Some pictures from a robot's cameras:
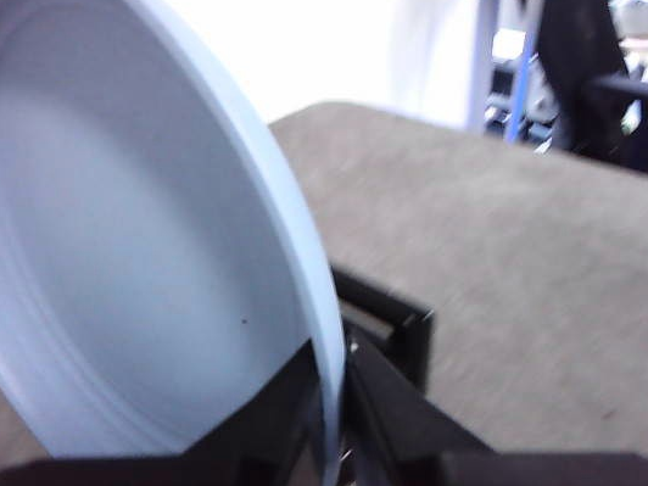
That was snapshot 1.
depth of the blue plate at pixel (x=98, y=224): 0.16 metres.
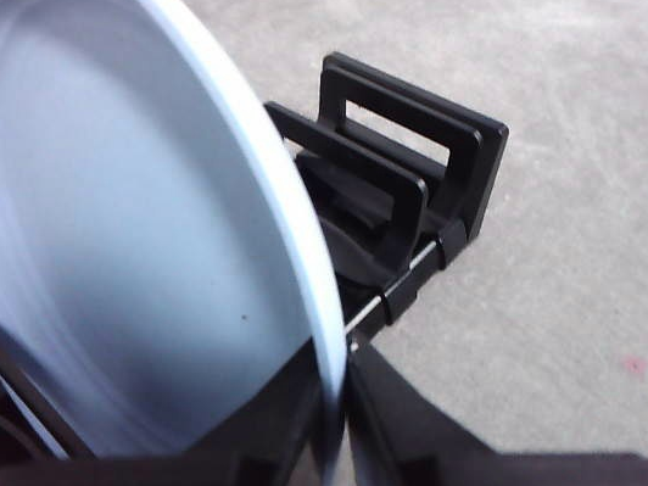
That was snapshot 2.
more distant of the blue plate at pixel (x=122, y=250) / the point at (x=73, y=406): The point at (x=73, y=406).
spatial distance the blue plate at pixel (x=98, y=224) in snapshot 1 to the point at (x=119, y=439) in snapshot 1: 0.08 metres.
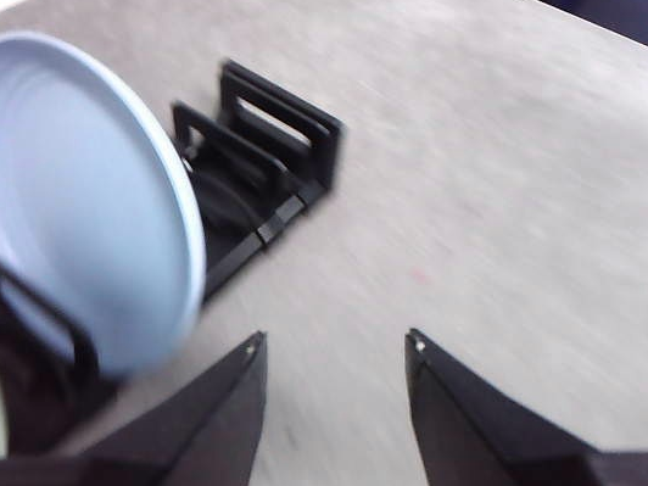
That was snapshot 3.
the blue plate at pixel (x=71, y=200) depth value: 0.33 metres.
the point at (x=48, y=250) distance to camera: 0.35 metres.
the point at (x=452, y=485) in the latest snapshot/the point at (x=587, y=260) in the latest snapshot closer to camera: The point at (x=452, y=485) in the latest snapshot.
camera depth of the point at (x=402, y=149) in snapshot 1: 0.72 metres.
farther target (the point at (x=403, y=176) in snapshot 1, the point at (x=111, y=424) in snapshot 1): The point at (x=403, y=176) in snapshot 1.
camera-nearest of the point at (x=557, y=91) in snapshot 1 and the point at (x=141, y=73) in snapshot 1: The point at (x=141, y=73) in snapshot 1.
